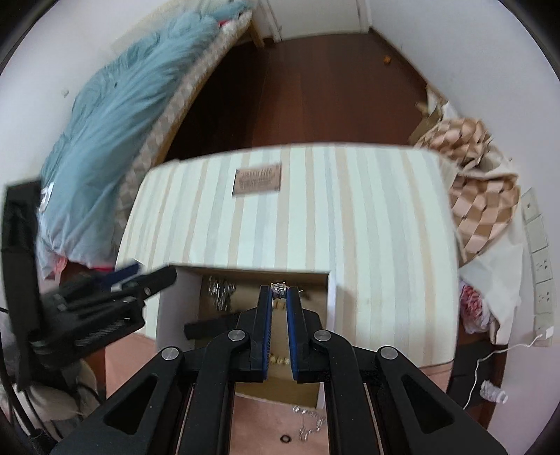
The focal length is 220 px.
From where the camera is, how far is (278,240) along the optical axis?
0.881 feet

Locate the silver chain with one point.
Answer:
(221,292)

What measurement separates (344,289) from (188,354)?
0.635ft

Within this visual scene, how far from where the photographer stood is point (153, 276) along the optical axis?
0.14m

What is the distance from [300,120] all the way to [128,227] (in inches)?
35.12

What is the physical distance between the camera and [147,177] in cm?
40.3

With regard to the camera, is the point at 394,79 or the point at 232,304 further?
the point at 394,79

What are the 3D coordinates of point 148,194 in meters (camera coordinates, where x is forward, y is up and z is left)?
(0.379, 0.090, 0.266)

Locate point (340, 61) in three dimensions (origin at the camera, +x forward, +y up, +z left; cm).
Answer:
(106.7, 121.2, -42.5)

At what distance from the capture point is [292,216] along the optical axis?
0.28 metres

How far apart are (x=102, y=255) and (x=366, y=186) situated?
53.0 centimetres

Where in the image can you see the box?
(245,280)

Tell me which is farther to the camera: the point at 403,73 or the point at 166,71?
the point at 403,73

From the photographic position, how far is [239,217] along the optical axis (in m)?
0.30

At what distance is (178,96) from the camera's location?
55.2 centimetres

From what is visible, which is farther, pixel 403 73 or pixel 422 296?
pixel 403 73

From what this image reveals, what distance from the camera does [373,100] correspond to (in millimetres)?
871

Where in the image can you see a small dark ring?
(286, 438)

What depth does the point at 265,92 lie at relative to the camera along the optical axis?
3.605 ft

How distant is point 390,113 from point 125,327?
1.17 meters
